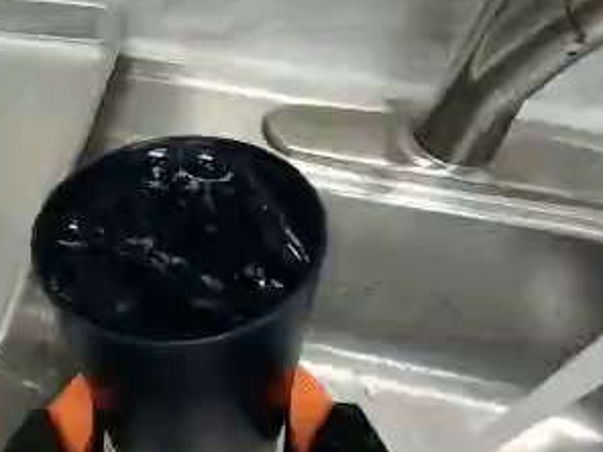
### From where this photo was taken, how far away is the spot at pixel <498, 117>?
13.4 inches

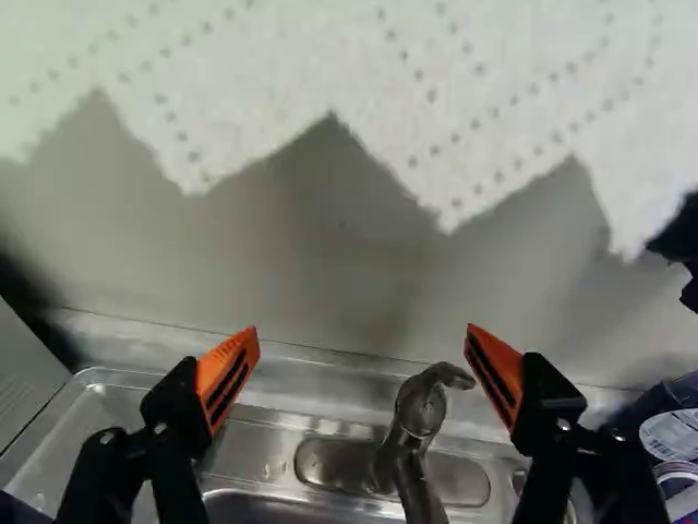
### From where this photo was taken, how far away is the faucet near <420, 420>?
9.5 inches

